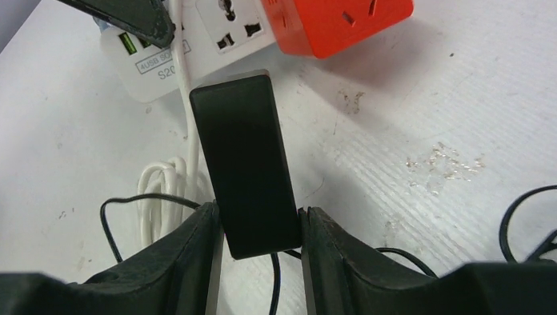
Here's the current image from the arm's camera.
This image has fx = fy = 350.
Quick one: depth of the black plug at 246,161?
(A) 50 inches
(B) 23 inches
(C) 11 inches
(D) 5 inches
(D) 5 inches
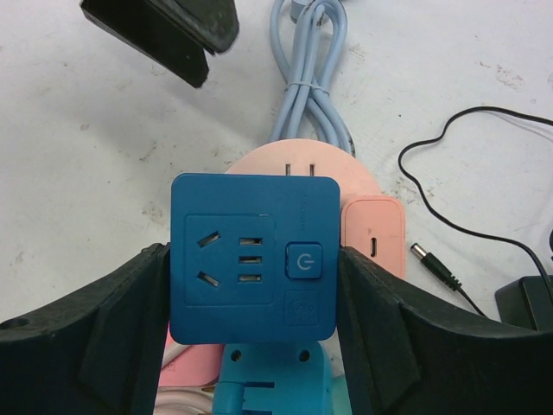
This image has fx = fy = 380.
Quick one: depth of the blue cube at 252,251?
(A) 8 inches
(B) 12 inches
(C) 5 inches
(C) 5 inches
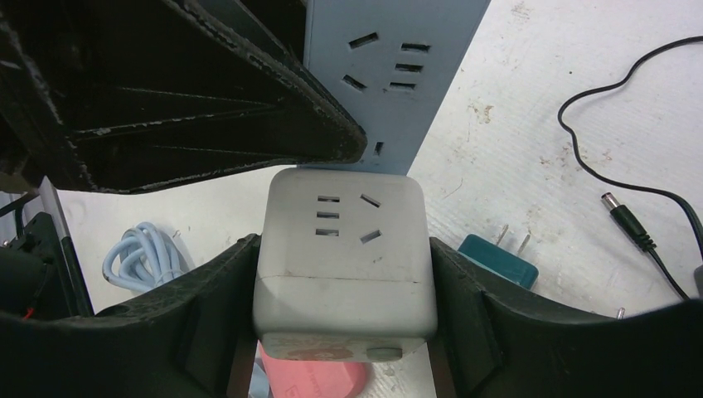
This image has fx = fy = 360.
Quick one: depth of pixel 204,40?
(A) 3 inches
(B) 5 inches
(A) 3 inches
